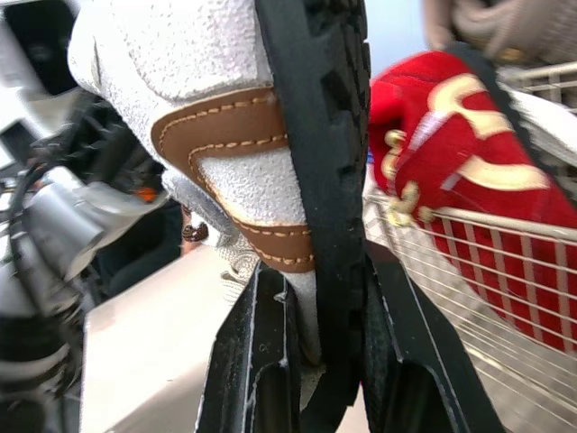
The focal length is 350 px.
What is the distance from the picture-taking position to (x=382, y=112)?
0.179 meters

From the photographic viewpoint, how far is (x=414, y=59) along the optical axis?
180 mm

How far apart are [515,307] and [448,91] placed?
0.111 m

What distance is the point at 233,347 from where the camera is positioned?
0.062 m

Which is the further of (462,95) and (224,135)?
(462,95)

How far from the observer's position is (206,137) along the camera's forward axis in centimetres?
6.1

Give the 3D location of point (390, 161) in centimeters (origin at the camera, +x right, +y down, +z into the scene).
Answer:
(5.3, -2.9, 18.0)

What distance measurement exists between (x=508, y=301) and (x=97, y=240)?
21.9cm

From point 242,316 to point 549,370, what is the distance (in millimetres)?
265

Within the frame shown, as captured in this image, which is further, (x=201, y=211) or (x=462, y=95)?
(x=462, y=95)

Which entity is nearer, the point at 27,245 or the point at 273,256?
the point at 273,256

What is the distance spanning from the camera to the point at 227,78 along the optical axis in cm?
5.6

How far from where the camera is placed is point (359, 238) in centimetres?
6.4

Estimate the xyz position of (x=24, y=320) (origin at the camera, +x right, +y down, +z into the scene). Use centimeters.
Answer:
(-16.8, 6.5, 22.5)

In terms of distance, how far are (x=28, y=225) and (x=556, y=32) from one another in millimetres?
287

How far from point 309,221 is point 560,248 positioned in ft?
0.420

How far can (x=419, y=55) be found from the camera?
0.591 feet

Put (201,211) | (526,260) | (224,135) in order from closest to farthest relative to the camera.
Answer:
(224,135) → (201,211) → (526,260)

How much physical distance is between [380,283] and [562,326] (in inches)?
5.61

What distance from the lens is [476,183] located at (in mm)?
161

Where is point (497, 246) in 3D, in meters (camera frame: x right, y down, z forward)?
(0.097, 0.013, 0.162)

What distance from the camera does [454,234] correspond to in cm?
17.9

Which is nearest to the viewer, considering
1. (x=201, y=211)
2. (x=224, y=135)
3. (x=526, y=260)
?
(x=224, y=135)
